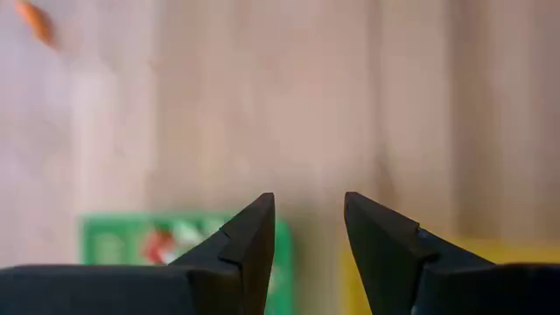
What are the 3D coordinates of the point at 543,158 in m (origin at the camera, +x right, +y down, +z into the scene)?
(0.158, -0.001, 0.170)

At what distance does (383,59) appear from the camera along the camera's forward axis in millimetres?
198

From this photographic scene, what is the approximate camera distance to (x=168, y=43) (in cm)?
24.9

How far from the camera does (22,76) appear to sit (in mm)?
298

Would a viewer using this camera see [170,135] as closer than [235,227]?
No

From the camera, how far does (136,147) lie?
0.252m

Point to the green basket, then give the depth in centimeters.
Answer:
[122, 249], 21.8 centimeters

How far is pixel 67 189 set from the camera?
273mm

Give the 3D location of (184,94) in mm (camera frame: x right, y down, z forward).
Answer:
(-84, -56, 241)

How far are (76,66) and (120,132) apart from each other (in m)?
0.089

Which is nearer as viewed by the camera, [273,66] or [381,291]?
[381,291]

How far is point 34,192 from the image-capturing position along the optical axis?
0.285 meters

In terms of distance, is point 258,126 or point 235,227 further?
point 258,126

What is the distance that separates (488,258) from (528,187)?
0.050 meters

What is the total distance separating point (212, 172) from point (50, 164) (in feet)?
0.599

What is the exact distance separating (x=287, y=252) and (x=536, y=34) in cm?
21.3

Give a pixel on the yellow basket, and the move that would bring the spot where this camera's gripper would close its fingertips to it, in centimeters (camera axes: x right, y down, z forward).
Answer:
(513,252), offset (13.1, 3.7, 6.2)

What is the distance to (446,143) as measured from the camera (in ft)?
0.605

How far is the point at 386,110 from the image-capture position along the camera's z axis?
196 millimetres
